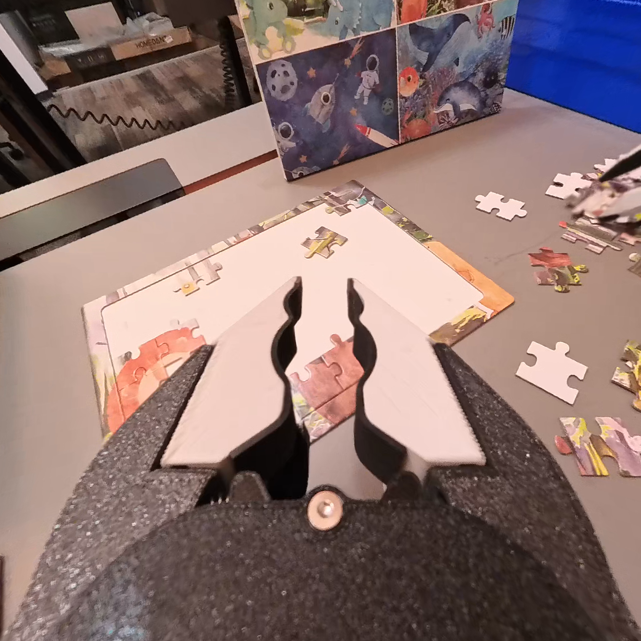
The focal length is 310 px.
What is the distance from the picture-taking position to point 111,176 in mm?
415

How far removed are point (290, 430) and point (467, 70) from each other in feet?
1.489

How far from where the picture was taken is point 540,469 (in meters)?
0.061

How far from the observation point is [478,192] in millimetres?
307

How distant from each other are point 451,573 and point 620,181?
0.399 meters

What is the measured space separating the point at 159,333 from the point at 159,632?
0.802ft

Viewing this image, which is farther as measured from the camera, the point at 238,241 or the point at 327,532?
the point at 238,241

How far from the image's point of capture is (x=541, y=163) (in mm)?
320

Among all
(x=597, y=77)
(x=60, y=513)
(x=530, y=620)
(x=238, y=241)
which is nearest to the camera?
(x=530, y=620)

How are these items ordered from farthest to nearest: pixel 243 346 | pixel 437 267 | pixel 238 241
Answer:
pixel 238 241
pixel 437 267
pixel 243 346

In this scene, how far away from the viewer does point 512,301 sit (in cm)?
23.0

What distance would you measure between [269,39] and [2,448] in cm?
38.7

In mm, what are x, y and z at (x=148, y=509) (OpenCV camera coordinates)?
(-31, 34, 57)

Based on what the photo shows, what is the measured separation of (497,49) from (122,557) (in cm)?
51.3

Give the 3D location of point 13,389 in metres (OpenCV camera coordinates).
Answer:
(-0.235, 0.053, 0.245)

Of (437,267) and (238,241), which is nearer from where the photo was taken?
(437,267)

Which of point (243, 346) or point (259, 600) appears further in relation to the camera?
point (243, 346)

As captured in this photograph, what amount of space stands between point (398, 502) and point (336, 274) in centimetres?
22.8

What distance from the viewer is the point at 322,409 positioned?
8.07 inches

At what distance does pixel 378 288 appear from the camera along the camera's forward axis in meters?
0.254

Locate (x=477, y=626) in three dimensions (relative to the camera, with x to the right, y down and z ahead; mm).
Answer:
(21, 40, 41)

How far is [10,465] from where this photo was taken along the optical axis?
21.2 centimetres

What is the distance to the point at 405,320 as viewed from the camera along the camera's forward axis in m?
0.105
